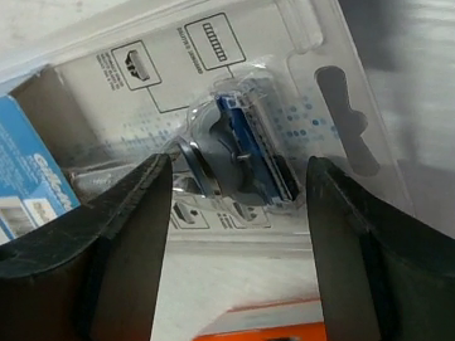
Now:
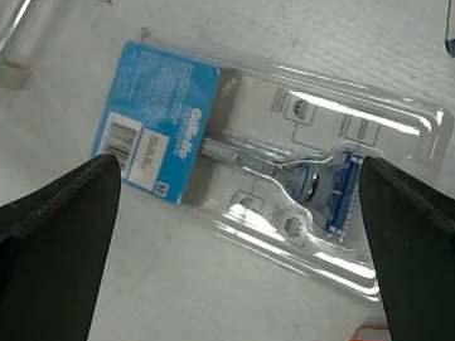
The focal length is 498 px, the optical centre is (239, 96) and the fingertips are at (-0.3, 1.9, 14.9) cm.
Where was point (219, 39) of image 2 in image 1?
[28, 31]
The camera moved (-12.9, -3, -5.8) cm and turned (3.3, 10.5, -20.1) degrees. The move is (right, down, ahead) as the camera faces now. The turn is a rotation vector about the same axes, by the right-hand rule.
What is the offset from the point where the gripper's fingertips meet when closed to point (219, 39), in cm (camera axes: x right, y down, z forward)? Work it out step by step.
Same point in image 1: (28, 31)
Lens distortion: small
With the camera's turn undone = (28, 31) rotated by (-3.3, -10.5, 20.1) degrees = (-50, -36)
Parallax in x = -50 - 219 = -269 px
Pixels from centre = -50 - 239 = -289 px
Depth = (focal length * move right - pixels from centre * move ahead) / parallax = (498 * (-12.9) - (-289) * (-5.8)) / (-269) = (-6424.2 - 1676.2) / (-269) = -8100.4 / (-269) = 30.1 cm
Right of the camera = (x - centre x) * depth / focal length = (219 - 239) * 30.1 / 498 = -1.2 cm
Down from the camera = (y - centre y) * depth / focal length = (39 - 96) * 30.1 / 498 = -3.4 cm
From the fingertips = (right, down, depth) - fingertips = (-1.2, -3.4, 30.1) - (-0.3, 1.9, 14.9) = (-0.9, -5.3, 15.2) cm
Between the fingers? no
